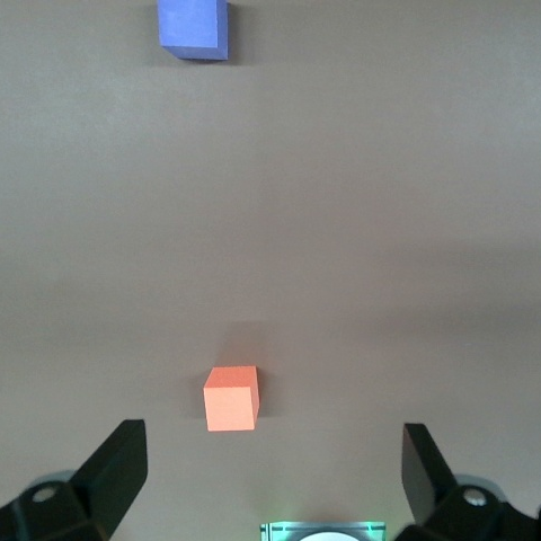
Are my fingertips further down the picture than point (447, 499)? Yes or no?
No.

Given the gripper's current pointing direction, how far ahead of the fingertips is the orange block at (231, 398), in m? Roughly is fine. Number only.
0.38

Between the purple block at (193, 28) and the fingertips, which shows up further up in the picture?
The purple block at (193, 28).

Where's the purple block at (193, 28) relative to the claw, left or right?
left

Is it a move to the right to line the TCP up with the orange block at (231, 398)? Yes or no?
No.

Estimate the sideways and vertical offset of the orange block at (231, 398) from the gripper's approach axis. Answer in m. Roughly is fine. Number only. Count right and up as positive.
(-0.08, -0.15)

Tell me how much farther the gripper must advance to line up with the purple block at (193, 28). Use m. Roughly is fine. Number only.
0.31

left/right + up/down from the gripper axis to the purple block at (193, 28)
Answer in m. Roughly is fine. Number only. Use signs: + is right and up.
(-0.10, 0.27)

